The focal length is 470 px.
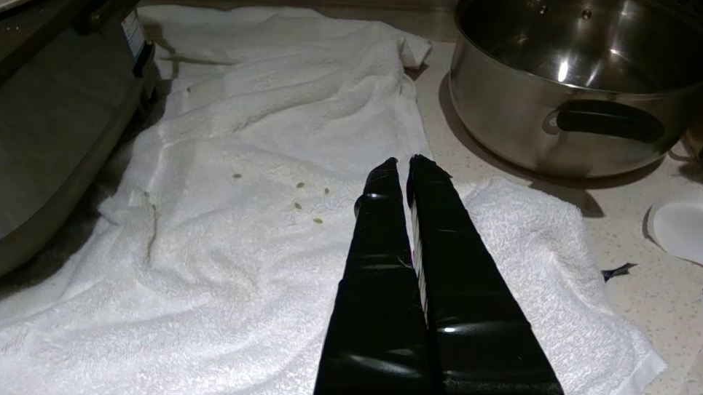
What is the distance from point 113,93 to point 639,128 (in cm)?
42.9

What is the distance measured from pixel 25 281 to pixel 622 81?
60.0cm

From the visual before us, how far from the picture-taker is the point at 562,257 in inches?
11.94

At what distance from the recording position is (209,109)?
504 millimetres

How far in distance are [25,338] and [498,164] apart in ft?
1.373

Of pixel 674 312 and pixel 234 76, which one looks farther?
pixel 234 76

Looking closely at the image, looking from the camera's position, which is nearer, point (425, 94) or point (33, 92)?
point (33, 92)

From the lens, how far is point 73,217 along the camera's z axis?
0.412 metres

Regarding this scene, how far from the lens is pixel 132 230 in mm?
395

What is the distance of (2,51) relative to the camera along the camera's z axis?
306 mm

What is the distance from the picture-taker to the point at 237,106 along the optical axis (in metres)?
0.511

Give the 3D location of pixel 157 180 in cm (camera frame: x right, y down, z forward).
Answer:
(-17.9, -1.5, 43.9)

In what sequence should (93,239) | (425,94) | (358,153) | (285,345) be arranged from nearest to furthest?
(285,345) < (93,239) < (358,153) < (425,94)

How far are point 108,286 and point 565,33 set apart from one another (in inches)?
20.96

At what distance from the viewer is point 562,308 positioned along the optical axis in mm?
286

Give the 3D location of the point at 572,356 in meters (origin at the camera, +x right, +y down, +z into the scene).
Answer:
(0.134, 0.097, 0.277)

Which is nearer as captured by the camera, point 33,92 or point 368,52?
point 33,92

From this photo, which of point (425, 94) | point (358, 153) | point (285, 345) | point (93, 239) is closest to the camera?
point (285, 345)

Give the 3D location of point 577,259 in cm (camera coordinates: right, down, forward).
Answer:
(15.1, 4.2, 30.5)

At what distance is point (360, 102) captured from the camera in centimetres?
52.9

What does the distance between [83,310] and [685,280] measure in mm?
471

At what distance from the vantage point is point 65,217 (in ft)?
1.231

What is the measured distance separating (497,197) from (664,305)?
173 millimetres
